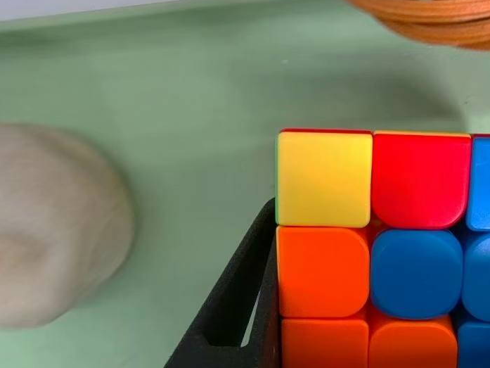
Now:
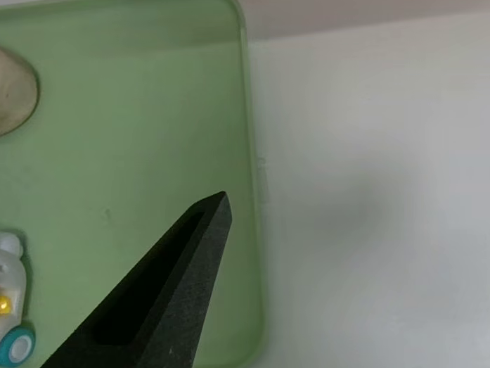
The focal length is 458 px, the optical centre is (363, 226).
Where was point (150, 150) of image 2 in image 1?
hidden
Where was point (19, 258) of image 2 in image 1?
out of view
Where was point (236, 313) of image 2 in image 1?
out of view
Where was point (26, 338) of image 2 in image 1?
out of view
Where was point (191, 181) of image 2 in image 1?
out of view
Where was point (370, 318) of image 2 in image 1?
out of view
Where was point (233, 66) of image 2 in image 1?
out of view
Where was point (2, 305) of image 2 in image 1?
out of view
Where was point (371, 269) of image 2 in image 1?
out of view
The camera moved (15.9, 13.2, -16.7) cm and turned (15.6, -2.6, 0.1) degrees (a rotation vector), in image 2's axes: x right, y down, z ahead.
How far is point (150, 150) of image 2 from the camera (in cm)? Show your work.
In image 1: hidden, so can't triangulate
Estimated depth ≈ 31.5 cm
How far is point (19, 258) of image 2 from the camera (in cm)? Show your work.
In image 1: out of view, so can't triangulate
Estimated depth ≈ 30.1 cm
